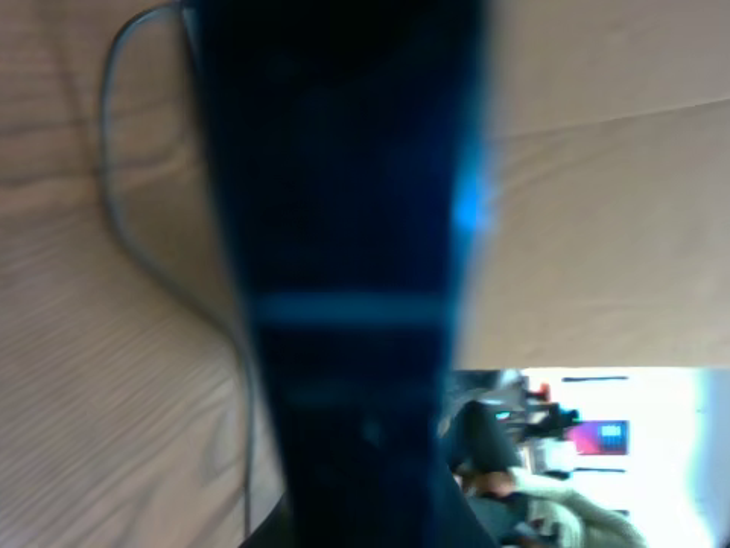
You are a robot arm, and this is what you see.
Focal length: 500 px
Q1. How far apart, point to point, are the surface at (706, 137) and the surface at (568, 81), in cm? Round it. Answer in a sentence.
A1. The real-world distance between the surface at (706, 137) and the surface at (568, 81) is approximately 21 cm.

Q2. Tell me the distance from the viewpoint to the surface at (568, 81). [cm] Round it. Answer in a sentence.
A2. Along the camera's viewing axis, the surface at (568, 81) is 71 cm out.

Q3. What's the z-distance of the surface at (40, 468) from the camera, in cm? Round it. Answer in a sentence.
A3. Looking through the camera, the surface at (40, 468) is about 26 cm away.

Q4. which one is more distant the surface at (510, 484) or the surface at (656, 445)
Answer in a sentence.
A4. Out of the surface at (510, 484) and the surface at (656, 445), the one further from the camera is the surface at (656, 445).

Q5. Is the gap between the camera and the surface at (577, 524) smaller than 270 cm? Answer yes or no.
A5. yes

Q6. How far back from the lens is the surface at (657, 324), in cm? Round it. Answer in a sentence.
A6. The distance from the camera to the surface at (657, 324) is 78 cm.

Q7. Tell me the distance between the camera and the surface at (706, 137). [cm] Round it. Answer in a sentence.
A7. The distance between the lens and the surface at (706, 137) is 67 cm.

